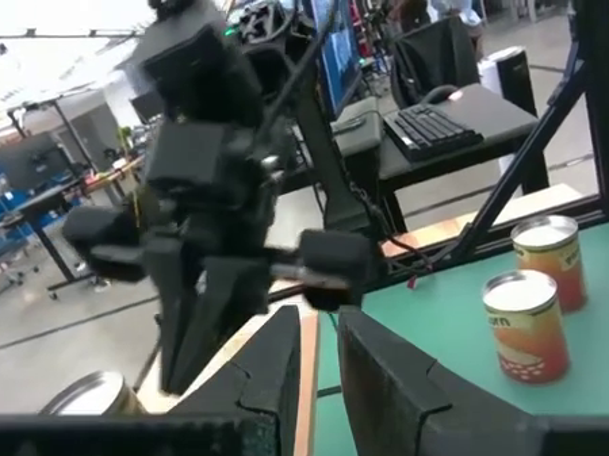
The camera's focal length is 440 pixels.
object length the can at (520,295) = 11.6cm.
